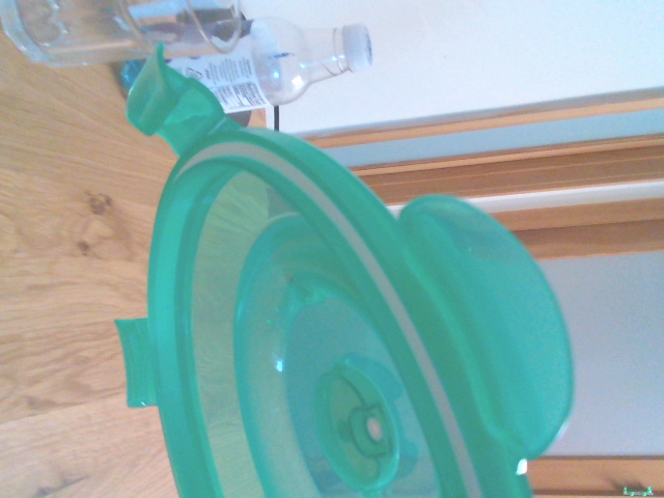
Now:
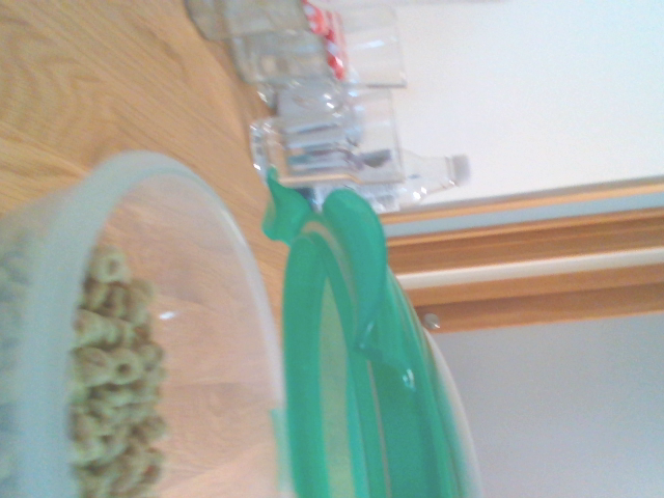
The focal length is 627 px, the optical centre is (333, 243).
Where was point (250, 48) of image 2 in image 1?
out of view
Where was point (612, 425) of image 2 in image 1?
[651, 373]
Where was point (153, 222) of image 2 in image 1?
out of view
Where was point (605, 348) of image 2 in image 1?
[648, 287]
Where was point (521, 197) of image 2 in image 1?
[527, 105]
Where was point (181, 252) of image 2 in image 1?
out of view
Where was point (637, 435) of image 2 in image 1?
out of view
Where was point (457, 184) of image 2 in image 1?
[349, 67]
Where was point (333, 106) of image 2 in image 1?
out of view
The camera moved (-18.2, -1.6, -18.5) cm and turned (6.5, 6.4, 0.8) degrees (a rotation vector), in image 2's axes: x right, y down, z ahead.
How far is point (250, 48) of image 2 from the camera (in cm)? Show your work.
Same point in image 1: out of view, so can't triangulate
Estimated depth: about 54.0 cm
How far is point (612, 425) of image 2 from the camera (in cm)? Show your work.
Same point in image 1: (651, 373)
Lens distortion: small
Without the rotation = (651, 373) rotated by (-6.5, -6.4, -0.8) degrees = (577, 437)
Parallax in x = 577 - 612 = -35 px
Pixels from centre = 577 - 333 = 244 px
Depth = (focal length * move right - pixels from centre * move ahead) / parallax = (627 * (-18.2) - 244 * (-18.5)) / (-35) = (-11411.4 - (-4514)) / (-35) = -6897.4 / (-35) = 197.1 cm
